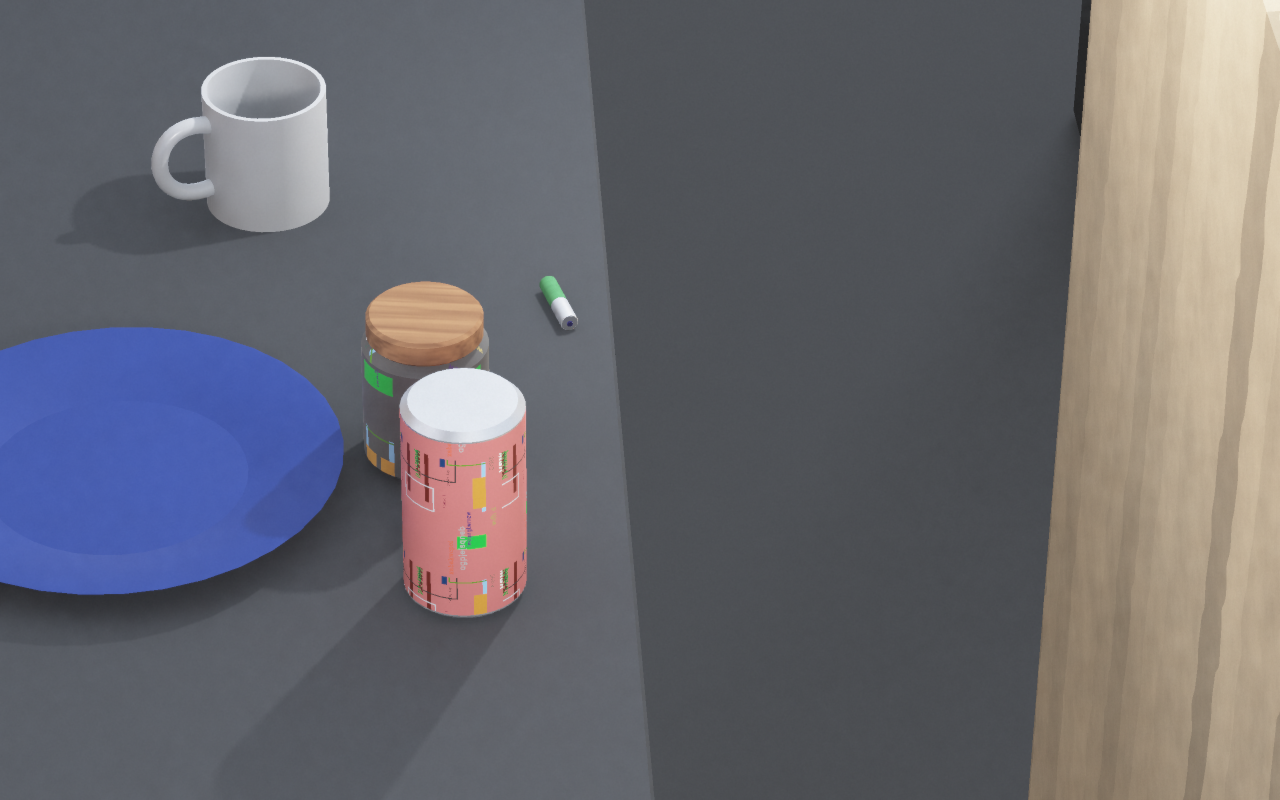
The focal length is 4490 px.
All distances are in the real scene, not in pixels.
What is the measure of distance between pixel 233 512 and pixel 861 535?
1.53 meters

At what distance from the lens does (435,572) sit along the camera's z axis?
2.37 m

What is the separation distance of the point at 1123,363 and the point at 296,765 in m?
0.89

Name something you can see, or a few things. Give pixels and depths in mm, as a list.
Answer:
- can (463,492): 2337 mm
- battery (558,303): 2619 mm

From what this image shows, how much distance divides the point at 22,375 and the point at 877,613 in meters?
1.42

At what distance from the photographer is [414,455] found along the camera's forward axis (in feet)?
7.67

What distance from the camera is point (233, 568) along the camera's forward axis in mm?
2394

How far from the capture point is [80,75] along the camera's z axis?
2.84 metres

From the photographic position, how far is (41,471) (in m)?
2.49

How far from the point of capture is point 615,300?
13.851 ft

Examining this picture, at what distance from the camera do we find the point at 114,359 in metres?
2.56

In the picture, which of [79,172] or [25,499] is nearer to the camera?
[25,499]

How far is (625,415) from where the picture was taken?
4069 millimetres

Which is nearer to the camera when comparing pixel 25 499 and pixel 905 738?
pixel 25 499

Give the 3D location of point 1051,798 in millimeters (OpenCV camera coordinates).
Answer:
(310, 300, 3380)

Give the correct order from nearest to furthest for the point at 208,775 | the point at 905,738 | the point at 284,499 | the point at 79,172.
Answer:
1. the point at 208,775
2. the point at 284,499
3. the point at 79,172
4. the point at 905,738

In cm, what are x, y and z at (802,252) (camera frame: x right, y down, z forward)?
(15.5, -14.1, 429.2)

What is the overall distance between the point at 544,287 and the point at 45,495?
0.34 meters
